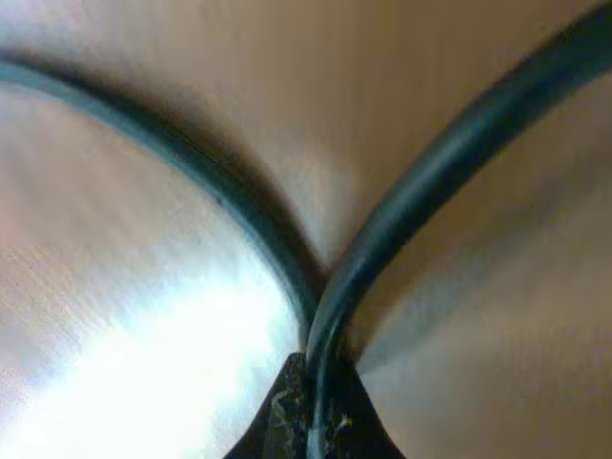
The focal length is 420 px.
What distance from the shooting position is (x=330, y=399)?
0.072 m

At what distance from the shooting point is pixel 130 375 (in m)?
0.116

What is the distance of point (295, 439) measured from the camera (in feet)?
0.198

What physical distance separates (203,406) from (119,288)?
42 millimetres

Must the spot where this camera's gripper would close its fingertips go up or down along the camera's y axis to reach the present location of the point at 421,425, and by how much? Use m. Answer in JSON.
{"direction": "down", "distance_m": 0.018}

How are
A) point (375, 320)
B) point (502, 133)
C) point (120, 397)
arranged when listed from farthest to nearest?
point (120, 397) > point (375, 320) > point (502, 133)

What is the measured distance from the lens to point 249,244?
0.090 metres

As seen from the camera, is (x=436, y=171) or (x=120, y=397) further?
(x=120, y=397)

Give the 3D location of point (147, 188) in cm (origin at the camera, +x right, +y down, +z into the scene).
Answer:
(-3.3, -0.9, 8.7)

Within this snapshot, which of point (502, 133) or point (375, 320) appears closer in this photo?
point (502, 133)

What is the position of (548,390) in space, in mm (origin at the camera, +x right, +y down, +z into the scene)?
(59, 39, 96)

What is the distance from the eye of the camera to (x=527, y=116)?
0.222 ft

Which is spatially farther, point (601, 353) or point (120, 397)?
point (120, 397)

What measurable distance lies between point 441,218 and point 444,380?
44 millimetres

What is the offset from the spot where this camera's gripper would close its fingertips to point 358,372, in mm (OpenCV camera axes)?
(9, 2, 7)

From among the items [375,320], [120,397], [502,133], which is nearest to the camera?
[502,133]

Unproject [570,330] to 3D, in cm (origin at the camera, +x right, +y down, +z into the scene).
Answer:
(5.8, 2.2, 8.7)

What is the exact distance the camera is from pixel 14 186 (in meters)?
0.092

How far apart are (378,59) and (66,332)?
10.3 centimetres

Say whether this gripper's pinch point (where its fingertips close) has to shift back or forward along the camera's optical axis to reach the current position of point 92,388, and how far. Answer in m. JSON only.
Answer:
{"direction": "forward", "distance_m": 0.026}

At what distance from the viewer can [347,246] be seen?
8.6 cm

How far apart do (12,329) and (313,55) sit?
108 millimetres

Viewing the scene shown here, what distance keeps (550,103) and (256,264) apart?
64 millimetres

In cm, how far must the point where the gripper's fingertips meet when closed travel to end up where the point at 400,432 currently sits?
3.4

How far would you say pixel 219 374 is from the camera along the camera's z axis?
4.33 inches

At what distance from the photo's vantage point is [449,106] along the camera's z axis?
0.070 meters
